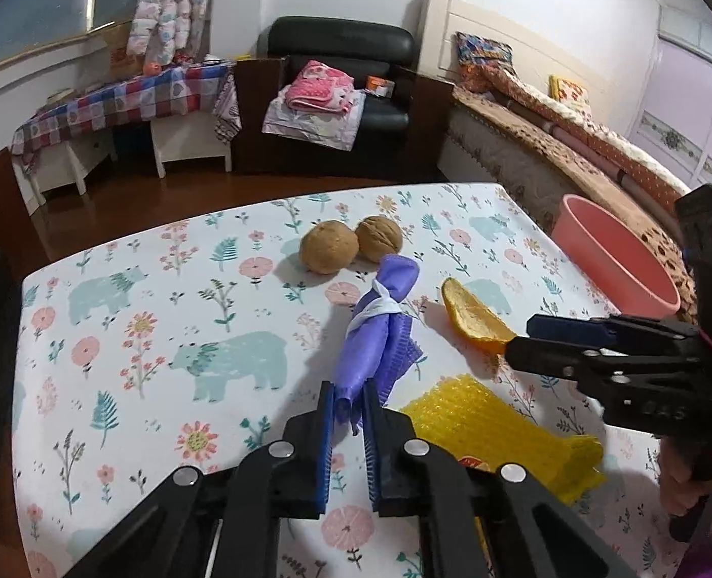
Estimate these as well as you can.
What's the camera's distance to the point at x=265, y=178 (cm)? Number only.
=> 129.9
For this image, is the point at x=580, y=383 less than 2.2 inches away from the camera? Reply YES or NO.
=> NO
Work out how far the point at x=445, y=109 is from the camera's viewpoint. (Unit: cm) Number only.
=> 116.9
